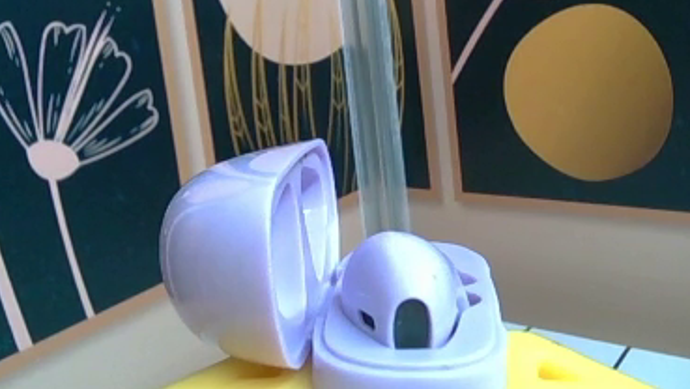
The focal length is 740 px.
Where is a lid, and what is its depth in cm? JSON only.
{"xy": [249, 230], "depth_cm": 7.4}
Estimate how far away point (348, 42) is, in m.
0.860
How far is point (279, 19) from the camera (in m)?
0.773
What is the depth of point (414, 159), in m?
0.882
